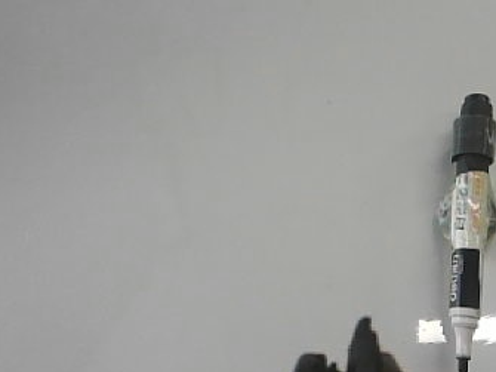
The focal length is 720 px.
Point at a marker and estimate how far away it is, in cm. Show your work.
Location: (474, 128)
Edge pixels: (473, 95), (473, 337)
Apparent size = 337 - 95 = 242 px
Actual size ≈ 11.8 cm
Depth = focal length * actual size / apparent size = 720 * 11.8 / 242 = 35.1 cm
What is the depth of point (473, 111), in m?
0.357
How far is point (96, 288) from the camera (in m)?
0.370
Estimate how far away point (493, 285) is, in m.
0.365
